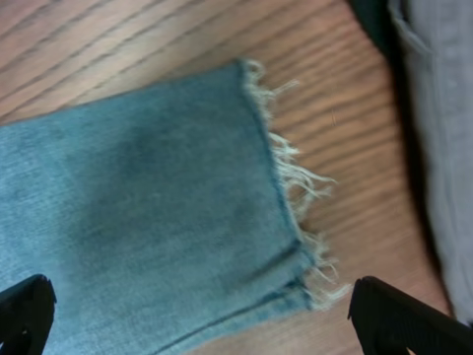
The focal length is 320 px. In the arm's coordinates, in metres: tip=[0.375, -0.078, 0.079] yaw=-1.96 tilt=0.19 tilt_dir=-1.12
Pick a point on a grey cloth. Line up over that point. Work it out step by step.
Grey cloth: at (459, 35)
Spot straight below the gripper: (183, 201)
Error right in the image ≈ 0.117 m
Error up in the image ≈ 0.081 m
Image right, in the arm's axes = (cos(yaw), sin(yaw)) = (cos(-1.96), sin(-1.96)) = (-0.379, -0.925)
Image up, in the arm's axes = (-sin(yaw), cos(yaw)) = (0.925, -0.379)
Move = error right × image right + error up × image up = 0.117 × (-0.379, -0.925) + 0.081 × (0.925, -0.379) = (0.031, -0.139) m
Target = tip + move = (0.375, -0.078) + (0.031, -0.139) = (0.406, -0.217) m
Length of the move = √(0.031² + (-0.139)²) = 0.142 m
Lined up before the move (within 0.02 m)? 0.142 ≥ 0.02, so no
